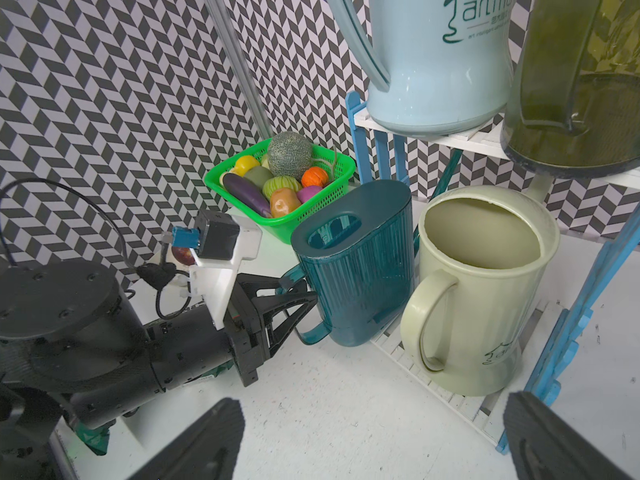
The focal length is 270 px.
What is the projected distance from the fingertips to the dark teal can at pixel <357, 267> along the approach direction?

~20.4 cm

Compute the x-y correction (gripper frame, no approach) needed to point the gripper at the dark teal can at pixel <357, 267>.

0.9 cm right, 7.0 cm down

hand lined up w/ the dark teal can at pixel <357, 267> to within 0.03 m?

No

